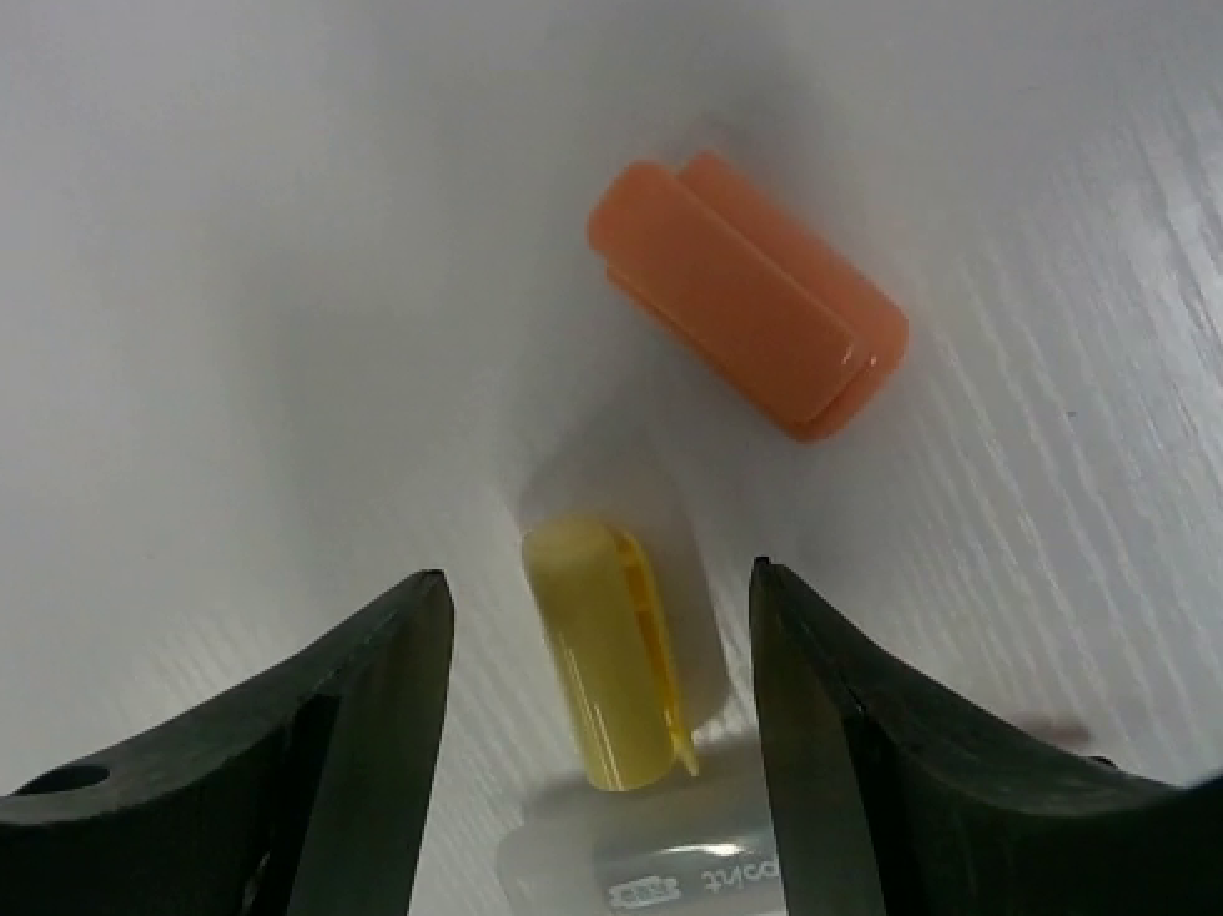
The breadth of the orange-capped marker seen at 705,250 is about 2.2 centimeters.
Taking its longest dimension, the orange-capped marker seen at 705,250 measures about 4.4 centimeters.
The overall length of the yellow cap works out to 4.2 centimeters.
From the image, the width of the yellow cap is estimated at 1.7 centimeters.
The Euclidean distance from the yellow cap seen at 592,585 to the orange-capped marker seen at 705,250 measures 5.1 centimeters.
